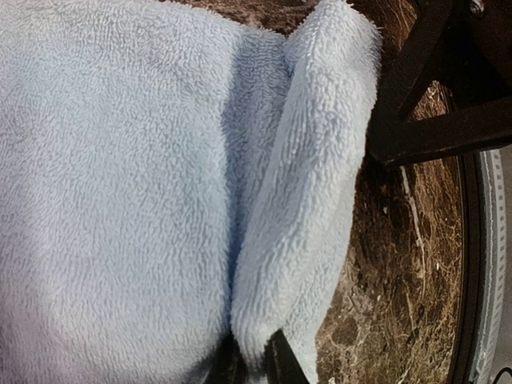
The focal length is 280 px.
Input: Distance, please: fingertips to the light blue towel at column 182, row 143.
Output: 7.6cm
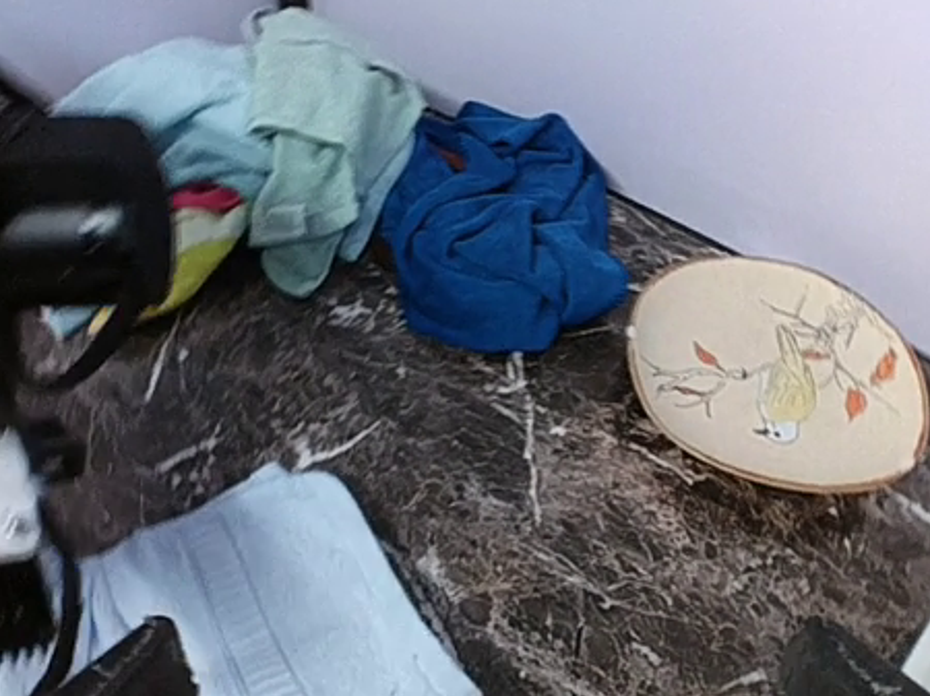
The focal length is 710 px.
Input: Distance, please: fingertips to the pale green towel at column 335, row 110.
Output: 42.7cm
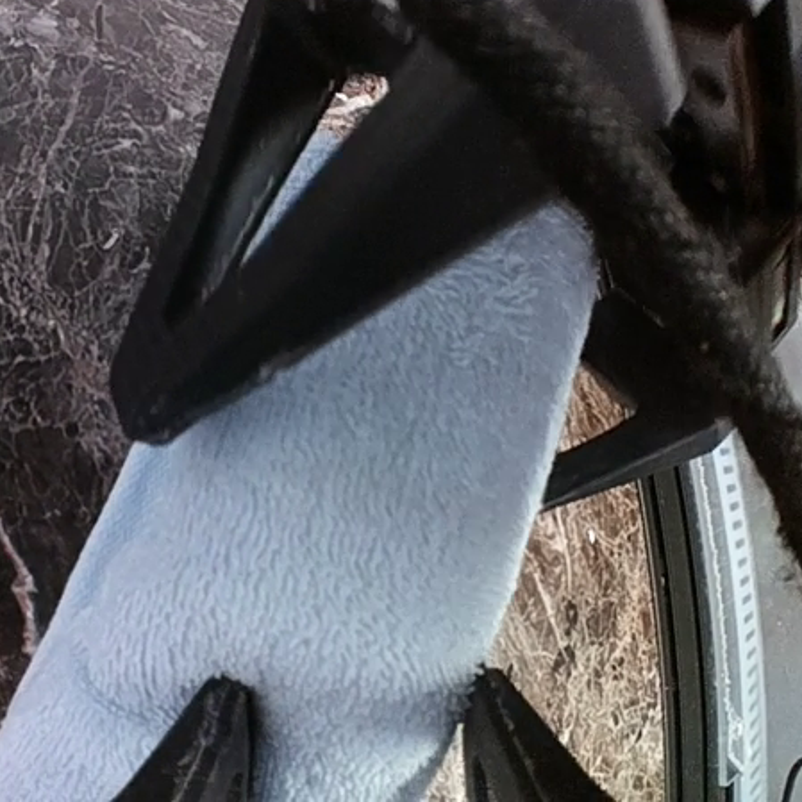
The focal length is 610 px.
Input: Distance, please: fingertips to the light blue towel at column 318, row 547.
Output: 2.9cm
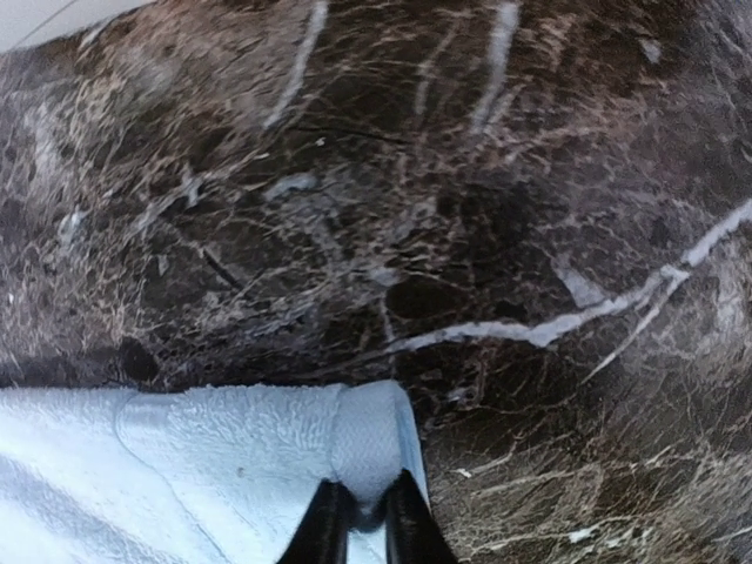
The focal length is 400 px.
Input: Distance, please: fingertips to the towel at column 202, row 475.
Output: 5.0cm
